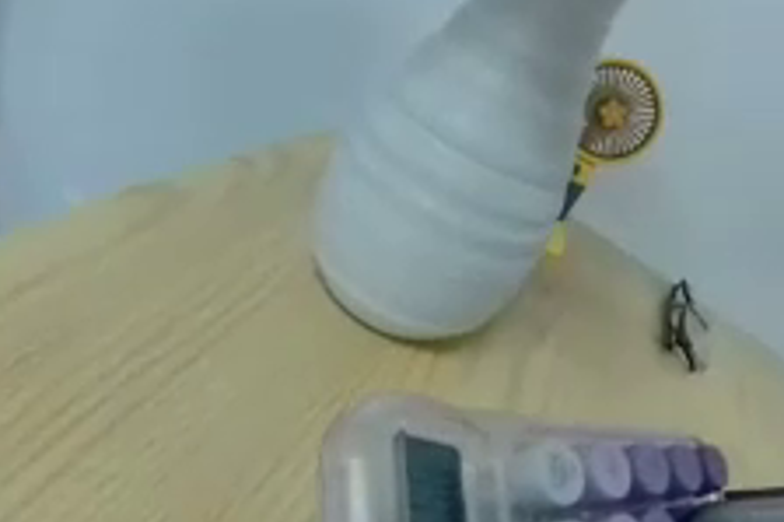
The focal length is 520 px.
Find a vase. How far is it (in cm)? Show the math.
Location: (442, 194)
Edge pixels: (414, 49), (580, 132)
Apparent span = sqrt((580 - 414)^2 + (132 - 49)^2) = 186 px
True span: about 6.8 cm
Distance from the camera = focal length * true span / apparent span = 520 * 6.8 / 186 = 19.0 cm
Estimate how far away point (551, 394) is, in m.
0.250
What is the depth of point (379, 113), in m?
0.188
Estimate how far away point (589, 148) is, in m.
0.369
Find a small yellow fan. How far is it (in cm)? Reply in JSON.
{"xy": [621, 124], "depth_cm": 35.5}
